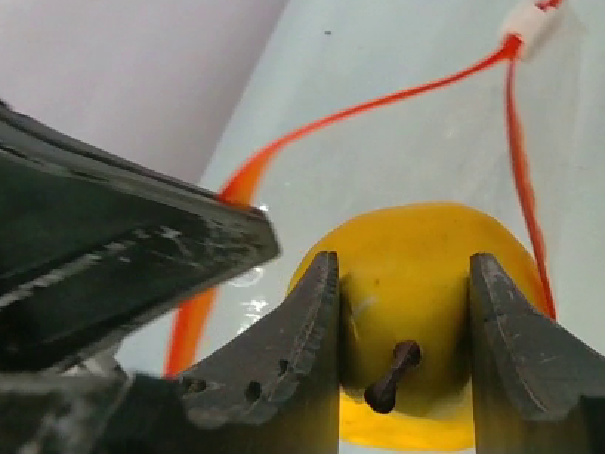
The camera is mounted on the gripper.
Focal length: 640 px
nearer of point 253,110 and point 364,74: Point 364,74.
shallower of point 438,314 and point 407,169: Point 438,314.
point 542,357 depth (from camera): 7.6 cm.
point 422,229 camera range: 15.8 cm.
